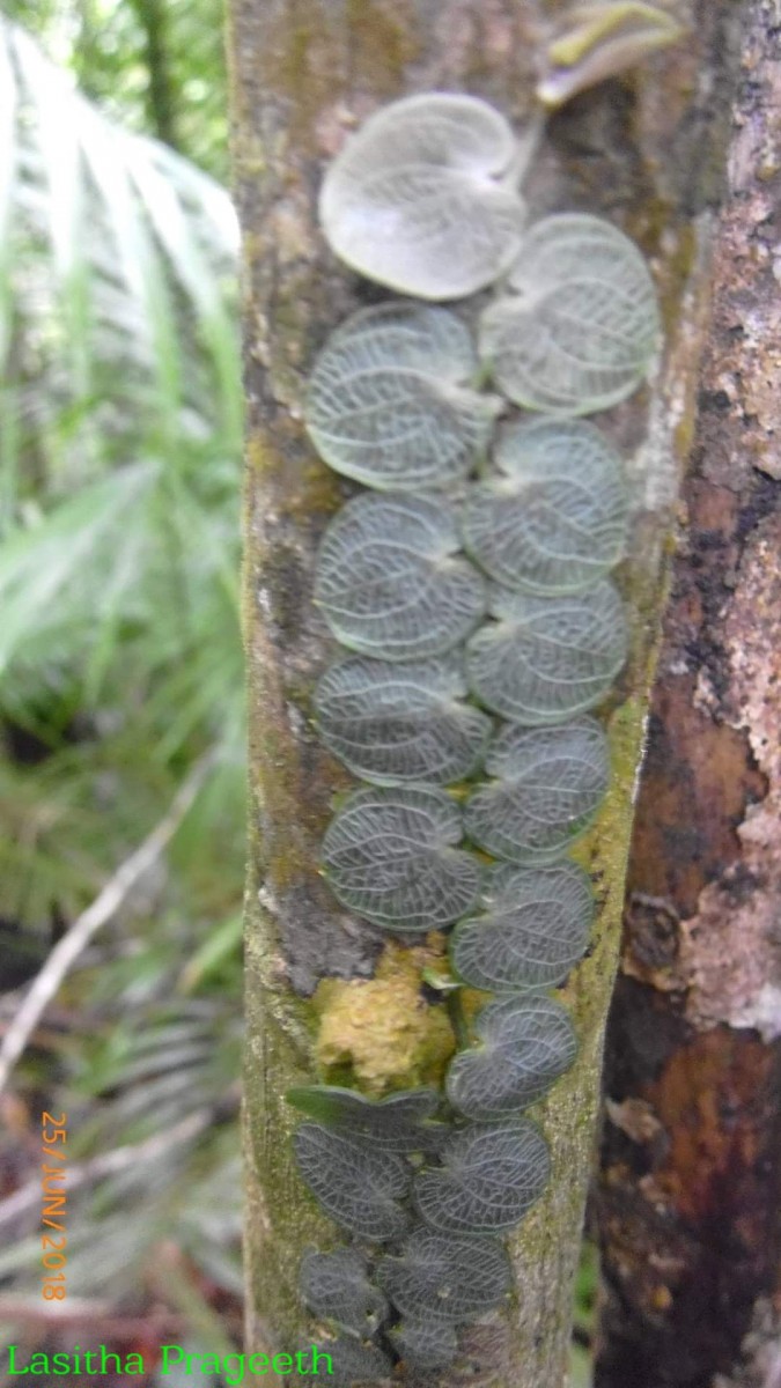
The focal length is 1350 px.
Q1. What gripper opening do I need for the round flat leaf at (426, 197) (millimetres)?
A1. around 35 millimetres

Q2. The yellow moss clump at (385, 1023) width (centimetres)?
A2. around 3.2 centimetres

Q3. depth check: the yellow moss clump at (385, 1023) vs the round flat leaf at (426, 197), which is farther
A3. the yellow moss clump

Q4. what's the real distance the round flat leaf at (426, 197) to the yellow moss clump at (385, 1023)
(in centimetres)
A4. around 16.7 centimetres

